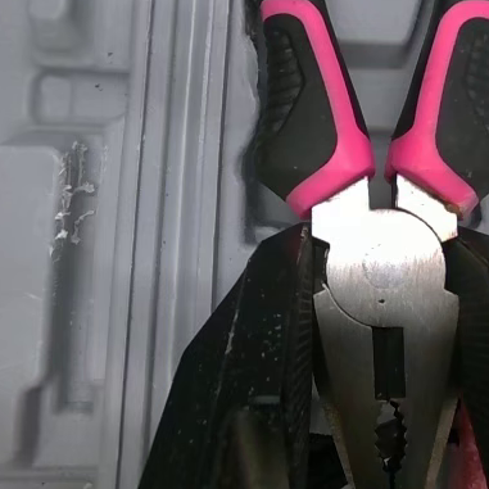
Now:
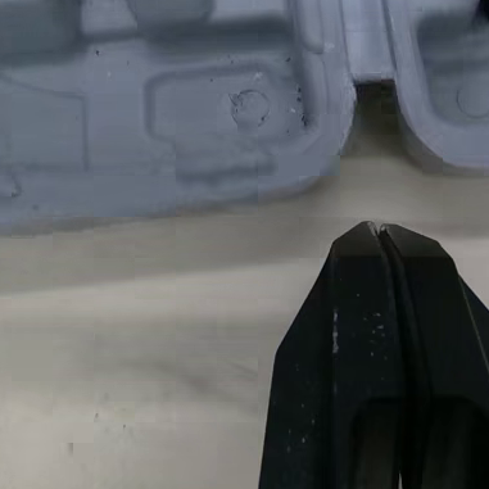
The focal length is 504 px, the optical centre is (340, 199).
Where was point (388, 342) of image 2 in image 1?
on the gripper
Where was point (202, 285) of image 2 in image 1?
out of view
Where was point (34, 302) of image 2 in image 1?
out of view
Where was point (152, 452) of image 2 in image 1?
out of view
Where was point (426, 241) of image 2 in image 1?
on the gripper
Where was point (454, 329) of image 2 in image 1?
on the gripper
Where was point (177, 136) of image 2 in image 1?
out of view
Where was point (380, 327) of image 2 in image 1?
on the gripper
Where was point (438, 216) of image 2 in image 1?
out of view
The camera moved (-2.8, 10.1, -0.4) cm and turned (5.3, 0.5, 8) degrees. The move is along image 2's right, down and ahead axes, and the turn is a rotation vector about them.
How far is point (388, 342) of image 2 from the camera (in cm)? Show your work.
Same point in image 1: it moves with the camera, so can't triangulate
Depth by eye ~ 6.2 cm
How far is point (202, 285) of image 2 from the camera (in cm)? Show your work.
Same point in image 1: out of view, so can't triangulate
Depth by eye ~ 10.6 cm
